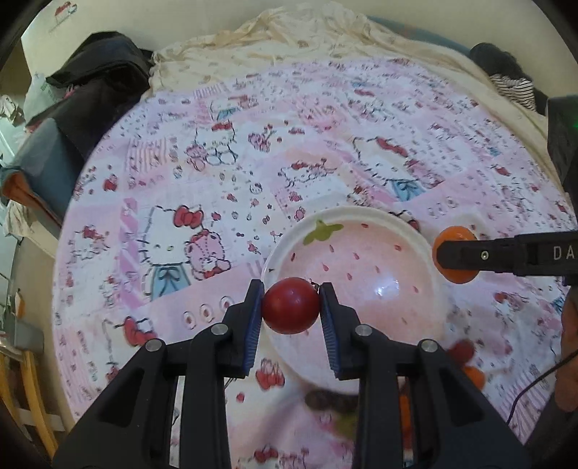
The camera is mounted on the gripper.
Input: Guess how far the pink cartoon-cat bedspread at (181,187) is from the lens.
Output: Approximately 28.3 centimeters.
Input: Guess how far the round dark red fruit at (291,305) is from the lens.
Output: Approximately 9.6 centimeters.
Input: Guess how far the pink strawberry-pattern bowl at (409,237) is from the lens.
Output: Approximately 23.2 centimeters.
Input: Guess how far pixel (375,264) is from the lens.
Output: Approximately 23.8 centimeters.
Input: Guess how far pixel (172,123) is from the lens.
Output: Approximately 38.5 centimeters.
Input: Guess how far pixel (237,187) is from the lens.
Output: Approximately 28.3 centimeters.
